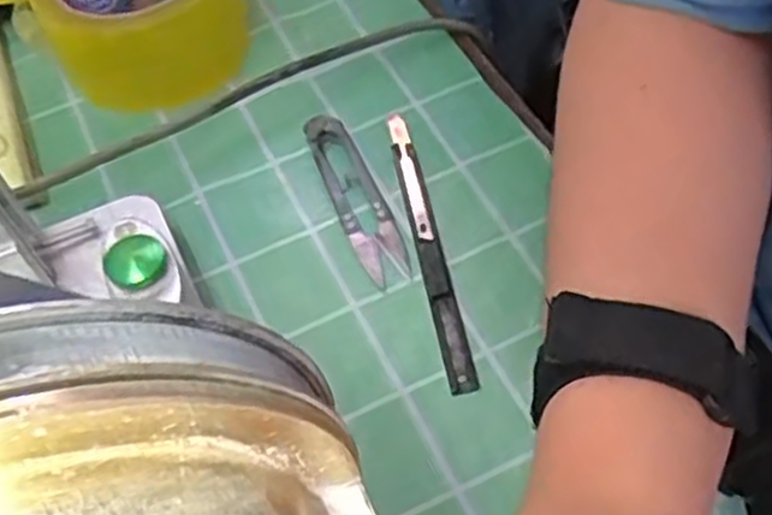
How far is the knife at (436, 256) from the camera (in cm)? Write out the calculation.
Opposite edges: (397, 115), (466, 395)
Actual size across the line of sight ≈ 12.6 cm
Size in the image = sqrt((466 - 397)^2 + (395 - 115)^2) = 288 px
Focal length ≈ 860 px
Depth = focal length * actual size / size in the image = 860 * 12.6 / 288 = 37.6 cm
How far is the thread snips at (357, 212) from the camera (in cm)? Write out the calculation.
Opposite edges: (307, 120), (388, 283)
Actual size across the line of sight ≈ 8.3 cm
Size in the image = sqrt((388 - 307)^2 + (283 - 120)^2) = 182 px
Depth = focal length * actual size / size in the image = 860 * 8.3 / 182 = 39.2 cm
